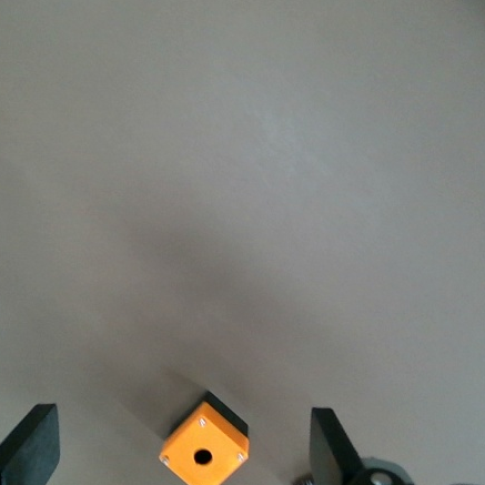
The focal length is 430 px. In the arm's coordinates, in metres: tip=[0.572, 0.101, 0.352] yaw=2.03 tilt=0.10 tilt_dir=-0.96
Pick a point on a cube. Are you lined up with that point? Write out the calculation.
Cube: at (203, 448)
Where the gripper would land: (234, 272)
Gap right in the image ≈ -0.035 m
Gap up in the image ≈ -0.199 m
Image right, in the arm's axes = (cos(yaw), sin(yaw)) = (cos(2.03), sin(2.03)) = (-0.443, 0.896)
Image up, in the arm's axes = (-sin(yaw), cos(yaw)) = (-0.896, -0.443)
Move = gap right * image right + gap up * image up = -0.035 * (-0.443, 0.896) + (-0.199) * (-0.896, -0.443) = (0.194, 0.057) m
New position = tip + move = (0.572, 0.101) + (0.194, 0.057) = (0.766, 0.158) m
Length of the move = sqrt(0.194^2 + 0.057^2) = 0.202 m
Lined up (within 0.02 m)? 0.202 >= 0.02, so no
